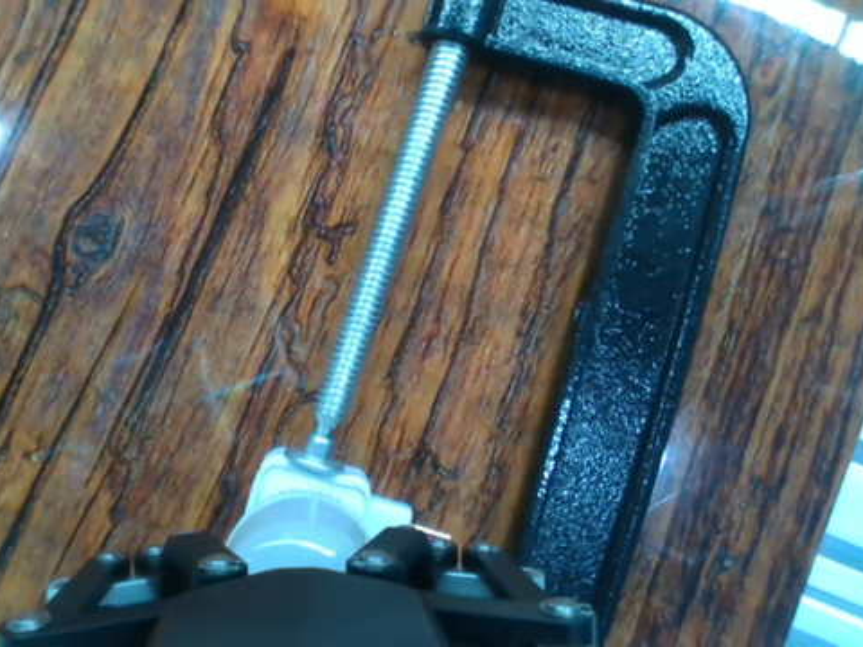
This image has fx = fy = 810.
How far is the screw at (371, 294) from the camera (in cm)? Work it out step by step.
Physical span ≈ 17.2 cm
Edges: (318, 459), (453, 44)
Span in pixels = √((453 − 318)² + (459 − 44)²) = 436 px
Distance = focal length × physical span ÷ span in pixels = 810 × 17.2 ÷ 436 = 32.0 cm
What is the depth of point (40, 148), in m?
0.35
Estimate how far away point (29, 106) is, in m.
0.35
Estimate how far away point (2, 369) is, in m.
0.35
